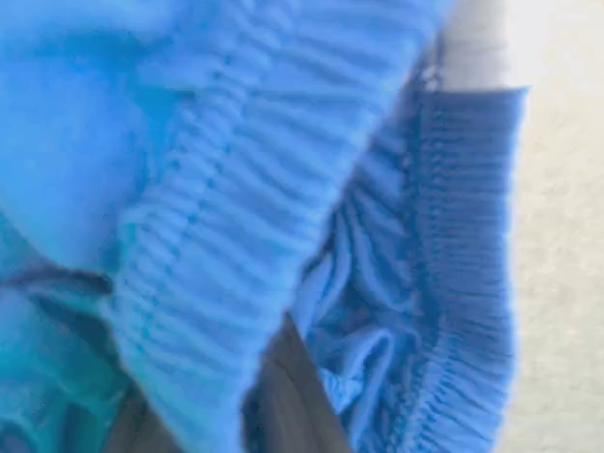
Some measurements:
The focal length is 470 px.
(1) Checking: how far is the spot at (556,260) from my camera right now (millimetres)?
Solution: 196 millimetres
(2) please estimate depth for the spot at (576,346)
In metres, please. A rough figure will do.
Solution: 0.18 metres
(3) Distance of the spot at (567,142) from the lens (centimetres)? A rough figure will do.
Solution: 23 centimetres
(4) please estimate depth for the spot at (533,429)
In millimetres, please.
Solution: 165 millimetres
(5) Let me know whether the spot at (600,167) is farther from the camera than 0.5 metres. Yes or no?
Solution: no
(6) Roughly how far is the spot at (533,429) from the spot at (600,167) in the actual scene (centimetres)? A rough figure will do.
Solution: 12 centimetres
